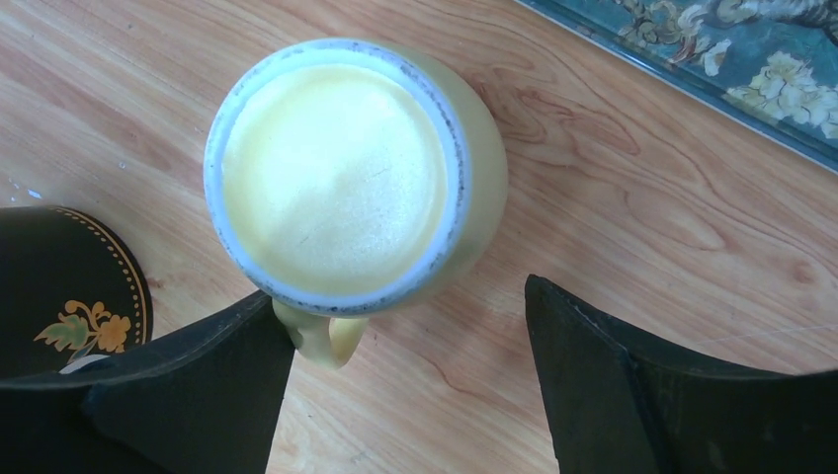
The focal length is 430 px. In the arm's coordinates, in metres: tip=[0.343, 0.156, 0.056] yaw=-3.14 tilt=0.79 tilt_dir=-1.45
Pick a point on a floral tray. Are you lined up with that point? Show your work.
Floral tray: at (743, 51)
Going straight down, the gripper lands at: (413, 266)
Gap right in the image ≈ 0.125 m
Gap up in the image ≈ 0.084 m
Image right, in the arm's axes = (cos(yaw), sin(yaw)) = (cos(-3.14), sin(-3.14)) = (-1.000, -0.002)
Image up, in the arm's axes = (-sin(yaw), cos(yaw)) = (0.002, -1.000)
Move = gap right × image right + gap up × image up = 0.125 × (-1.000, -0.002) + 0.084 × (0.002, -1.000) = (-0.125, -0.084) m
Target = tip + move = (0.343, 0.156) + (-0.125, -0.084) = (0.218, 0.072) m
Distance to move = √((-0.125)² + (-0.084)²) = 0.151 m
Lined up (within 0.02 m)? 0.151 ≥ 0.02, so no
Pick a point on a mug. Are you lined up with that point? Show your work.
Mug: at (426, 79)
Going straight down, the gripper lands at: (413, 266)
Gap right in the image ≈ 0.017 m
Gap up in the image ≈ 0.054 m
Image right, in the arm's axes = (cos(yaw), sin(yaw)) = (cos(-3.14), sin(-3.14)) = (-1.000, -0.002)
Image up, in the arm's axes = (-sin(yaw), cos(yaw)) = (0.002, -1.000)
Move = gap right × image right + gap up × image up = 0.017 × (-1.000, -0.002) + 0.054 × (0.002, -1.000) = (-0.017, -0.054) m
Target = tip + move = (0.343, 0.156) + (-0.017, -0.054) = (0.326, 0.102) m
Distance to move = √((-0.017)² + (-0.054)²) = 0.057 m
Lined up (within 0.02 m)? 0.057 ≥ 0.02, so no
